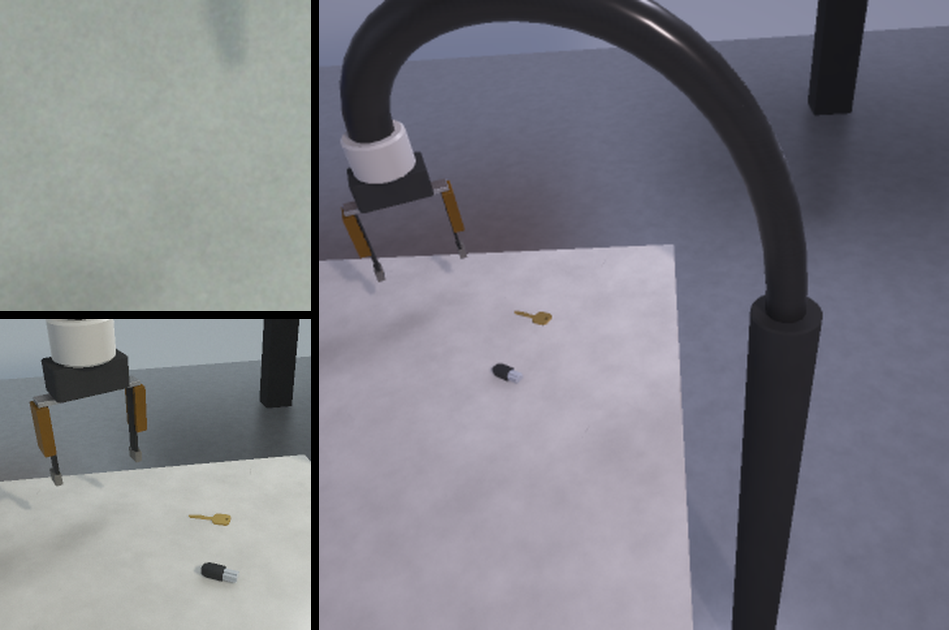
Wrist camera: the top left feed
How far away from the viewer does point [271, 25] sit?
=> around 16.3 centimetres
How far away from the viewer does point [310, 139] sit?
=> around 16.9 centimetres
How far away from the viewer does point [176, 244] sit?
=> around 18.0 centimetres
